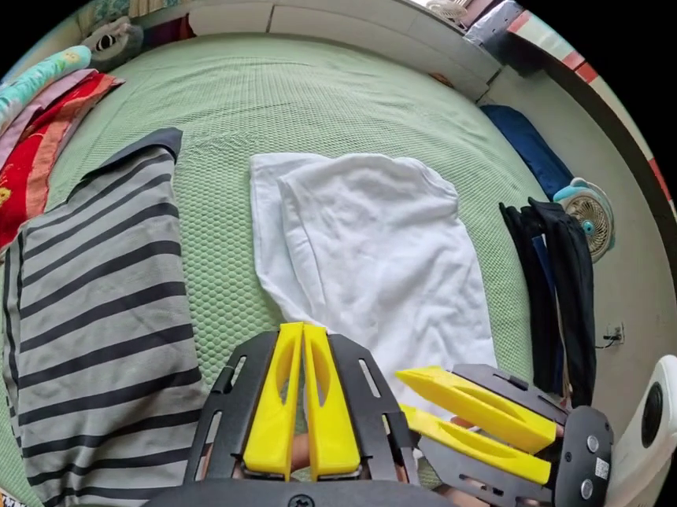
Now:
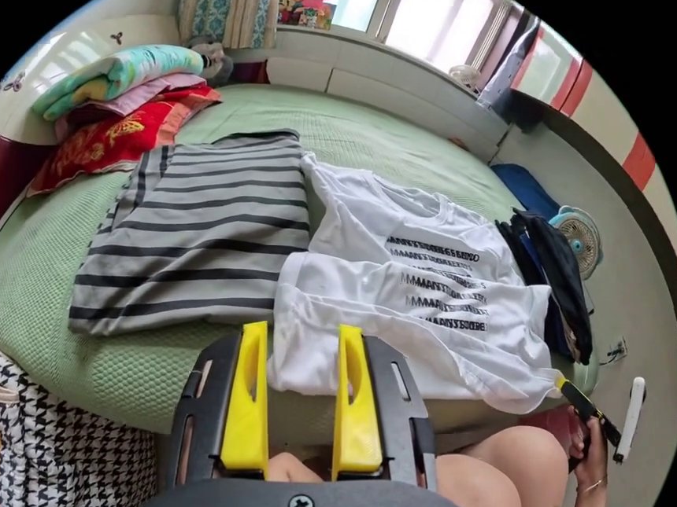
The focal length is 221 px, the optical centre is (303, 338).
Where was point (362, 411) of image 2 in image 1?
moved
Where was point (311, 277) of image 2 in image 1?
hidden
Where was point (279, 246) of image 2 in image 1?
[167, 417]
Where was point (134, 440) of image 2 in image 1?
hidden
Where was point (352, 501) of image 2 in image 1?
on the gripper
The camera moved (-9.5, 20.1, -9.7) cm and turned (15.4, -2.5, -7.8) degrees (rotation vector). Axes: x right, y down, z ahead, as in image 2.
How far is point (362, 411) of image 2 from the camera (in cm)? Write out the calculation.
Match in image 1: it moved, so can't triangulate
Estimated depth ≈ 7.7 cm
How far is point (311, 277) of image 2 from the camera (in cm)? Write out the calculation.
Match in image 1: hidden, so can't triangulate
Estimated depth ≈ 23.0 cm
